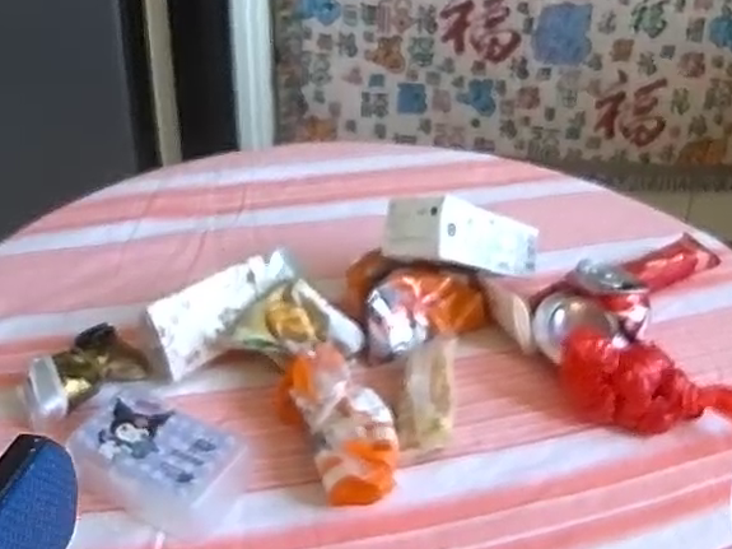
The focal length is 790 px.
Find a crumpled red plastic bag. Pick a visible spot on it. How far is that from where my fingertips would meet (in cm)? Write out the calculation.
Where the fingertips would meet: at (400, 424), depth ≈ 13.1 cm
Crumpled red plastic bag: at (642, 382), depth ≈ 43.4 cm
Forward = object depth − fingertip depth = 43.4 − 13.1 = 30.3 cm
Right of the fingertips ≈ 14.0 cm
Down from the fingertips ≈ 6.0 cm
Distance = √(forward² + right² + down²) = √(30.3² + 14.0² + 6.0²) = 33.9 cm
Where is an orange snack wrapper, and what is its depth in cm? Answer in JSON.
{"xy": [350, 433], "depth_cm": 40.1}
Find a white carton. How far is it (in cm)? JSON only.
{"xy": [457, 231], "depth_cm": 48.2}
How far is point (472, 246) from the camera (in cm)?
49.6
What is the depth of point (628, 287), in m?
0.510
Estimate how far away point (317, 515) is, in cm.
38.8
